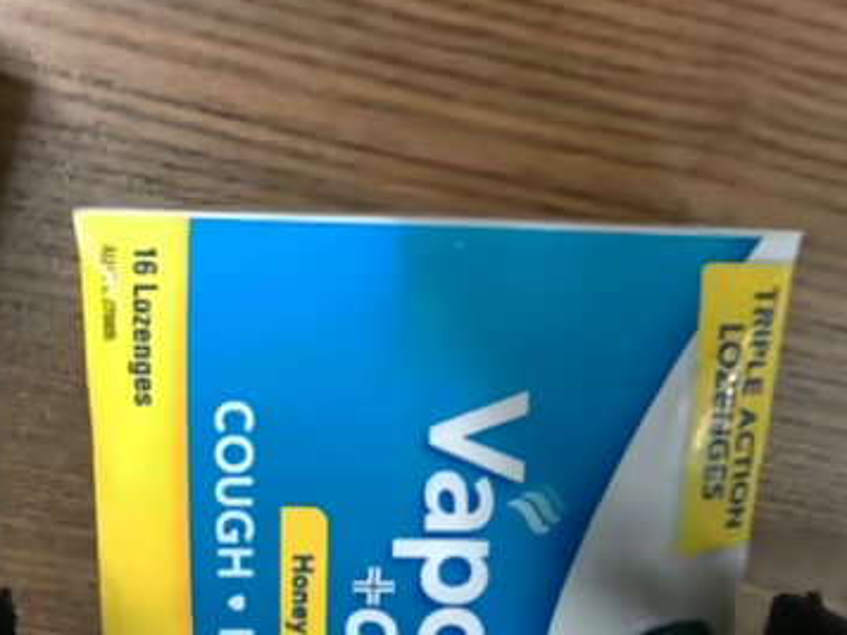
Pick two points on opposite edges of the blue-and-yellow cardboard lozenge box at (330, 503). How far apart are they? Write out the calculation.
True size ≈ 7.7 cm
Edges: (99, 497), (751, 516)
Size in the image = √((751 - 99)² + (516 - 497)²) = 652 px
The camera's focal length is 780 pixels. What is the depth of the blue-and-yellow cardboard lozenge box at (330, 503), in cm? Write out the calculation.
Depth = focal length × true size / size in the image = 780 × 7.7 / 652 = 9.2 cm
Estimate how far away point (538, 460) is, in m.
0.089
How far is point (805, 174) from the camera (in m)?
0.114
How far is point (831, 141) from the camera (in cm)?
11.4
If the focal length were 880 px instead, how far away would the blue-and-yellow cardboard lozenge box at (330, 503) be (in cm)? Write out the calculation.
Depth = focal length × true size / size in the image = 880 × 7.7 / 652 = 10.4 cm
